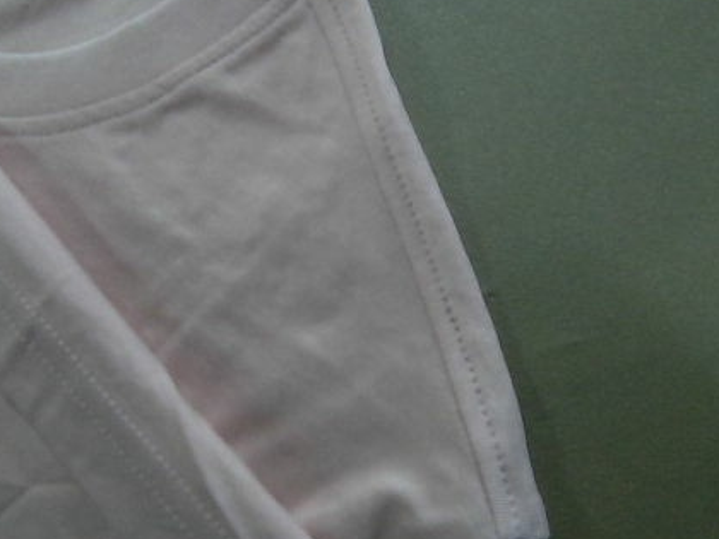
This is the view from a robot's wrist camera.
The spot at pixel [194, 488] is how far from the spot at pixel [565, 59]?
[A] 7.6 centimeters [B] 12.0 centimeters
=> B
Could you estimate how far the spot at pixel [86, 423] is from the camera?
[A] 34.7 centimeters [B] 17.1 centimeters
=> B
How much distance lies between the spot at pixel [507, 319] and the spot at pixel [86, 423], point to point?
[A] 9.3 centimeters [B] 2.4 centimeters [C] 4.7 centimeters
=> A
Could you work out the distance between the spot at pixel [410, 295] and the spot at pixel [136, 438]?
[A] 6.5 centimeters [B] 3.0 centimeters
=> A
What's the camera depth reading for the spot at pixel [194, 488]?
[A] 3.9 centimeters [B] 16.3 centimeters [C] 8.0 centimeters [D] 1.9 centimeters
=> B
